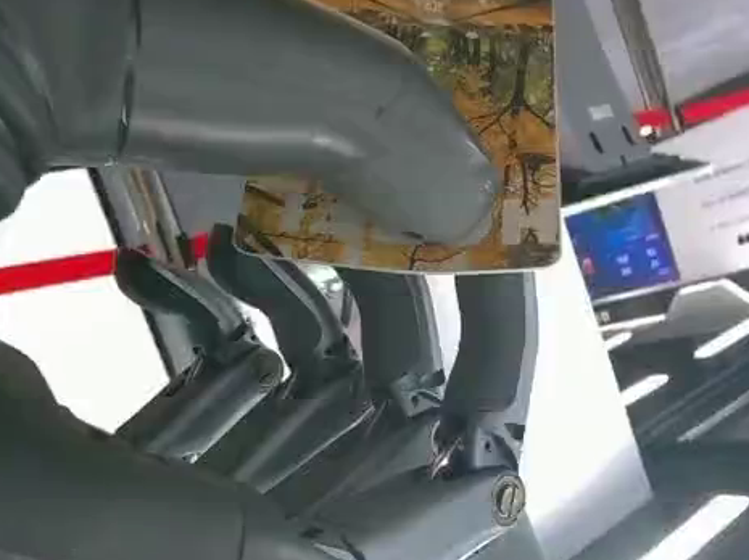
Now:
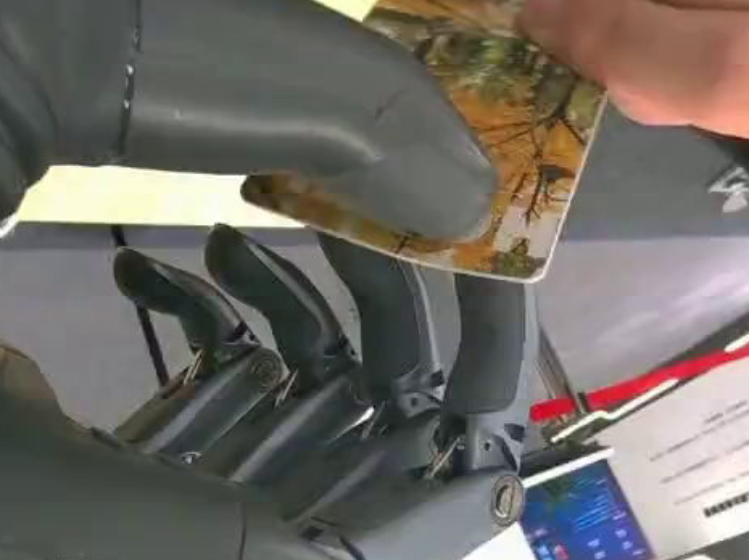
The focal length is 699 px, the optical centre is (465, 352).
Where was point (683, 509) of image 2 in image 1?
[718, 234]
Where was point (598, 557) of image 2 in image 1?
[624, 273]
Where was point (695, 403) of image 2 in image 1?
out of view
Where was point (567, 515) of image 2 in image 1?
[603, 230]
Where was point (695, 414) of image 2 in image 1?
out of view
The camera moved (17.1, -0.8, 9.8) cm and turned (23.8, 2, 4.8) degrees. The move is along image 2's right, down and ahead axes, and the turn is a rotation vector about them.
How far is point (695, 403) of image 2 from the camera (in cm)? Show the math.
Same point in image 1: out of view, so can't triangulate
Depth: about 745.5 cm
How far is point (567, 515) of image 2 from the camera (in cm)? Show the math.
Same point in image 1: (603, 230)
Lens distortion: small
Without the rotation = (603, 230) rotated by (-23.8, -2, -4.8) degrees = (581, 514)
Shift in x = 581 - 567 = 14 px
Pixels from centre = 581 - 465 = 116 px
Depth = (focal length * move right - pixels from centre * move ahead) / shift = (699 * 17.1 - 116 * 9.8) / 14 = (11952.9 - 1136.8) / 14 = 10816.1 / 14 = 772.6 cm
